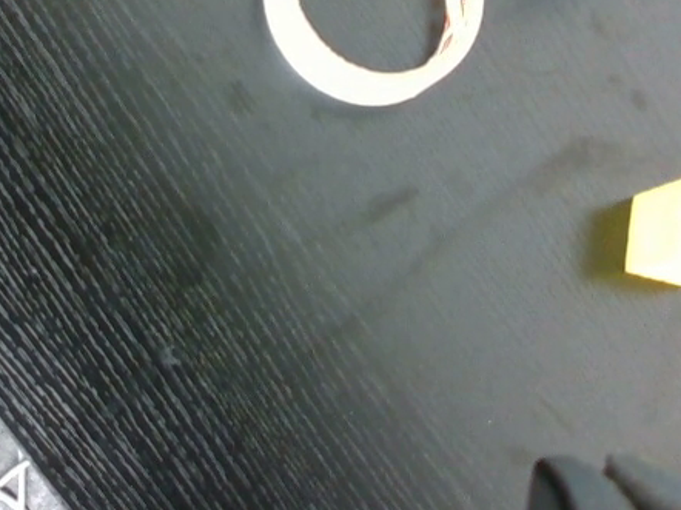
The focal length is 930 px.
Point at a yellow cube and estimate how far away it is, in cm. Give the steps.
Position in the image: (675, 225)
Edge pixels: (673, 182), (673, 284)
Apparent span = 284 − 182 = 102 px
Physical span ≈ 4.9 cm
Depth = focal length × physical span / apparent span = 930 × 4.9 / 102 = 44.7 cm
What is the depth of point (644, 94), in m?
0.465
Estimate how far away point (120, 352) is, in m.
0.385
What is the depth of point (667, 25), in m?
0.473
